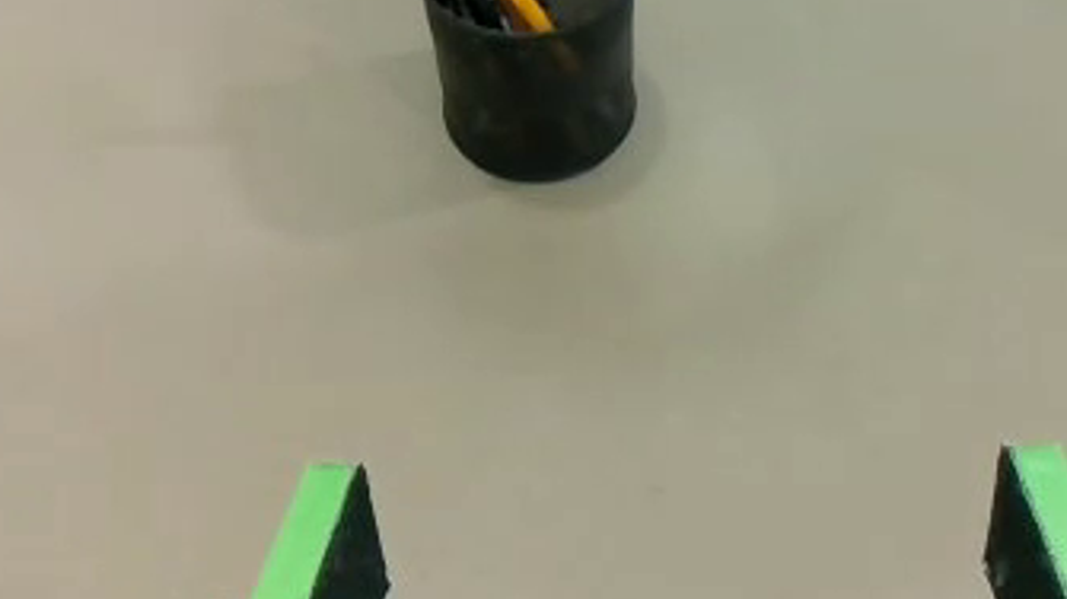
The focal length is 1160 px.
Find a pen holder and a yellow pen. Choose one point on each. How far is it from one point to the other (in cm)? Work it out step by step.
Pen holder: pixel (543, 103), depth ≈ 43.0 cm
Yellow pen: pixel (520, 1), depth ≈ 40.3 cm
Difference in the image plane ≈ 3.5 cm
Depth difference = 43.0 - 40.3 = 2.7 cm
Straight-line distance = sqrt(difference in the image plane^2 + depth difference^2) = sqrt(3.5^2 + 2.7^2) = 4.4 cm
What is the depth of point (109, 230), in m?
0.451
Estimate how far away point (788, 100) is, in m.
0.497
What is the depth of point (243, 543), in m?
0.387
